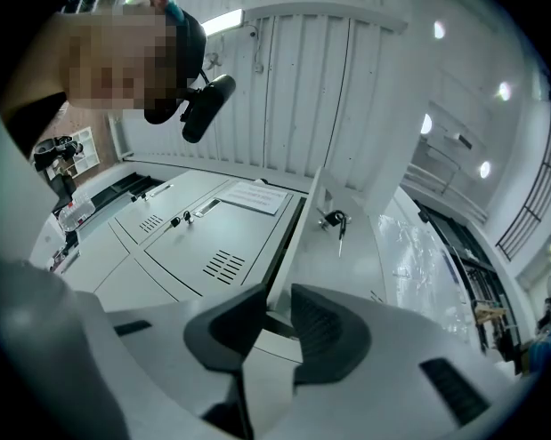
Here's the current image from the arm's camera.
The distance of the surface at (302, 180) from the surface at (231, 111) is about 122 cm.
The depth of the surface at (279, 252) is 30 cm.
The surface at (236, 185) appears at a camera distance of 53 cm.
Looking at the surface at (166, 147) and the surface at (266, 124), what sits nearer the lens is the surface at (266, 124).
